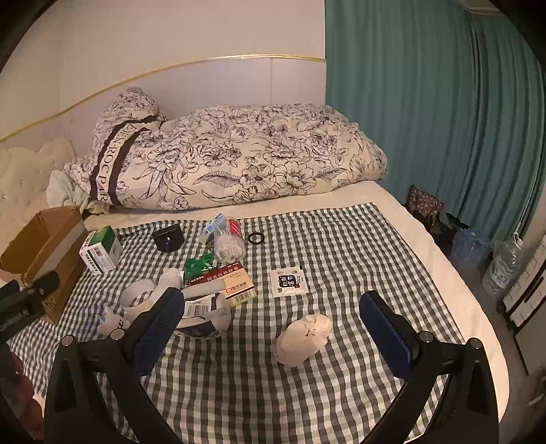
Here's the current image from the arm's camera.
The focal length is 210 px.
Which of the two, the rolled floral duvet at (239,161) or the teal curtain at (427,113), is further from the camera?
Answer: the teal curtain
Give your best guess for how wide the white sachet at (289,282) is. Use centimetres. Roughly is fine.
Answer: 6 centimetres
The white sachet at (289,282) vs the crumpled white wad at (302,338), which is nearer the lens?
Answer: the crumpled white wad
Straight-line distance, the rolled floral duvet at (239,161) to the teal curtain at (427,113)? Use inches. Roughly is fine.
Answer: 63 inches
